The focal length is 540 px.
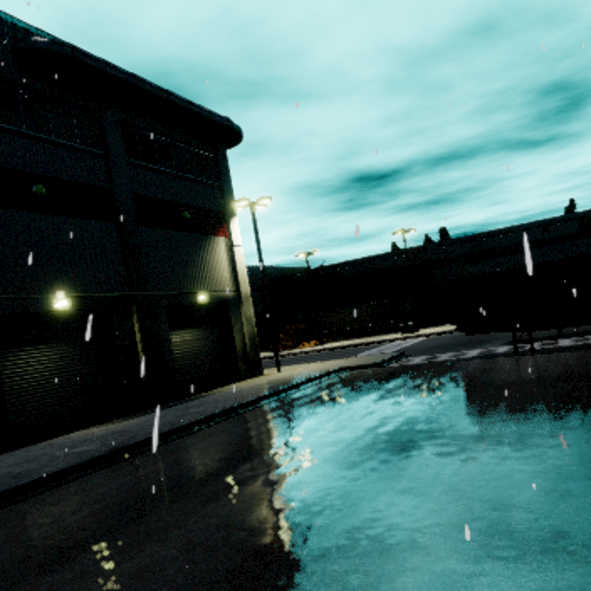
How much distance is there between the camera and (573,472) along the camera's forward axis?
7.20 metres

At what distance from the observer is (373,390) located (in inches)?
743

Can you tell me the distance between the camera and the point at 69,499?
10.9 m

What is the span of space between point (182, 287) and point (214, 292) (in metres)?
2.44

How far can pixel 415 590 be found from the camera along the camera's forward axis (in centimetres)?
490

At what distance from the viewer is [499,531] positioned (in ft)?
19.0

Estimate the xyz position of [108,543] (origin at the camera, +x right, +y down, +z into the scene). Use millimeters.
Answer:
(-2711, 3666, 7877)

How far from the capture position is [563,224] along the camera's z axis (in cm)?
6601

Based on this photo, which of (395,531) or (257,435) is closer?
(395,531)

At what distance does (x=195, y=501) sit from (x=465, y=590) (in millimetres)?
5608

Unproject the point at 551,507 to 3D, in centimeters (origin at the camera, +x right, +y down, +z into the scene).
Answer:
(314, 261, 616)

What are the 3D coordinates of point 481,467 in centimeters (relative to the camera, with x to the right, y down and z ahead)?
(298, 276, 817)

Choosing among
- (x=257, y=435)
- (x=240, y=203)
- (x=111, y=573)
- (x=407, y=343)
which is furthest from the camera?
(x=407, y=343)

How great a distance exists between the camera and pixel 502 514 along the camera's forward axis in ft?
20.5

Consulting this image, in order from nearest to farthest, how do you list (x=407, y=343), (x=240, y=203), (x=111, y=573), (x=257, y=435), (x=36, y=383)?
(x=111, y=573)
(x=257, y=435)
(x=36, y=383)
(x=240, y=203)
(x=407, y=343)

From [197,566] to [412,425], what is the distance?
687cm

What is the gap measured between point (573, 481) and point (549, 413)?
14.0 ft

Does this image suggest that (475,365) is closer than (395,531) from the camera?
No

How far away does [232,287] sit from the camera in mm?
29940

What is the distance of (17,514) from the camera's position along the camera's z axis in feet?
34.3

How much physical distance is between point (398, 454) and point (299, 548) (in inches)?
155

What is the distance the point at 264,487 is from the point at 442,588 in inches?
191

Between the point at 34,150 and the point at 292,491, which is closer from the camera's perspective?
the point at 292,491
